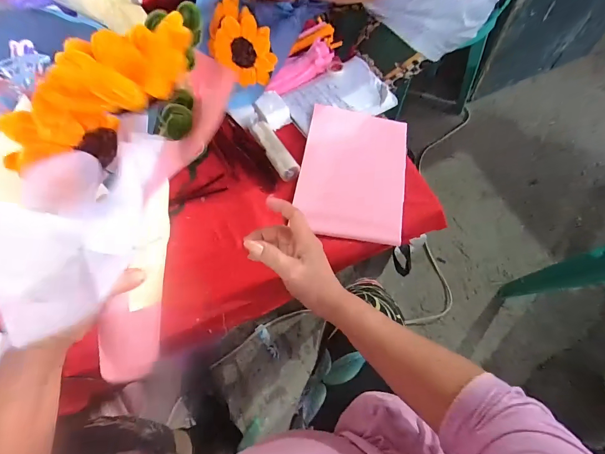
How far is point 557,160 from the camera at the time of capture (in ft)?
3.44

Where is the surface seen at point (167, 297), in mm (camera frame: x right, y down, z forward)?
(-201, 104, 477)

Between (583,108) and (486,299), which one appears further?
(583,108)

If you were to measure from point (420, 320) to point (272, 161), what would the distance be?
0.69 m

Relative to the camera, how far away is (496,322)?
2.989 feet

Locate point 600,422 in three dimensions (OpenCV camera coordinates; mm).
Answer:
(777, 509, 836)

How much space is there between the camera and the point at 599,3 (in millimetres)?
1032

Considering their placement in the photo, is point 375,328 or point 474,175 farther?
point 474,175

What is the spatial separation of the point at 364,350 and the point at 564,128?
48.27 inches

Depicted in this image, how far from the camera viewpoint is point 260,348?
919 millimetres

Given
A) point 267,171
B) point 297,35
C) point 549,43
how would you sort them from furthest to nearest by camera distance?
point 549,43
point 297,35
point 267,171

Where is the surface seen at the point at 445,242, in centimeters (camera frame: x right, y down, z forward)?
(45.1, 4.8, 101.3)

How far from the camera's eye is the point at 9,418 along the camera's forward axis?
0.26 metres

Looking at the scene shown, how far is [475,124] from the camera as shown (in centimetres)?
133.1

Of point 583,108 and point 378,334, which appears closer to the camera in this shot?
point 378,334

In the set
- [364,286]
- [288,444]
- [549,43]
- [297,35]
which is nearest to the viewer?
[288,444]

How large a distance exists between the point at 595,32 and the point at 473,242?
891 millimetres

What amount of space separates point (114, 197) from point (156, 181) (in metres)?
0.04

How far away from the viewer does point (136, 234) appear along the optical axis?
11.27 inches

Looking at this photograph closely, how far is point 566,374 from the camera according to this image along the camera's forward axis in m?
0.87

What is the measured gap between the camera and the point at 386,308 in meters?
0.47

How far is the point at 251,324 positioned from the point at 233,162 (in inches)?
21.19

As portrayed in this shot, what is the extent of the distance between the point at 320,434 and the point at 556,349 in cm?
81.5
